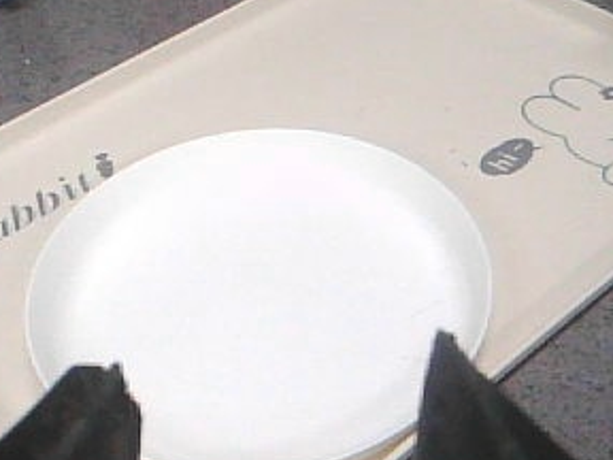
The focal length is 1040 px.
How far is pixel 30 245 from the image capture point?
1.506 ft

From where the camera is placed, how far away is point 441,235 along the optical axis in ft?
1.422

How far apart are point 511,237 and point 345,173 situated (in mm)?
77

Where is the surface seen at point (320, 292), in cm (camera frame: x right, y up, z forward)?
(0.6, -2.6, 42.5)

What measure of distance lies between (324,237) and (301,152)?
1.86 inches

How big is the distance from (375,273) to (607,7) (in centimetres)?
24.3

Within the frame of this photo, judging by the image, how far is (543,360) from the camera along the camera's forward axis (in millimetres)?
403

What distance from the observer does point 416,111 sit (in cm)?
51.4

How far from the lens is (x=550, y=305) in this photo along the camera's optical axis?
419mm

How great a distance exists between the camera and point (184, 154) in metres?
0.470

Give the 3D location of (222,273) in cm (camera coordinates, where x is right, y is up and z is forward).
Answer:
(-3.5, -1.8, 43.5)

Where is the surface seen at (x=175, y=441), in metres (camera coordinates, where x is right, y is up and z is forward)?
(-0.047, -0.076, 0.374)

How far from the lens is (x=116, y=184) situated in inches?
17.90

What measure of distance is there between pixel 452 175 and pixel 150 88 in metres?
0.168

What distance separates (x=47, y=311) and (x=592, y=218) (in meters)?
0.232

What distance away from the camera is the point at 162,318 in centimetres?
41.8

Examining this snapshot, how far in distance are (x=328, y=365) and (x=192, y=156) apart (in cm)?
12.7

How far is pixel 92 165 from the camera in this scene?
498 mm

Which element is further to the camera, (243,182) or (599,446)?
(243,182)

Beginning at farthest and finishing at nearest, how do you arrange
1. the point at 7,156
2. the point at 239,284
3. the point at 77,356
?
1. the point at 7,156
2. the point at 239,284
3. the point at 77,356

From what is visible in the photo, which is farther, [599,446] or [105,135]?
[105,135]

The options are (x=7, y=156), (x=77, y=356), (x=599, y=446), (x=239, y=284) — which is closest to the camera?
(x=599, y=446)
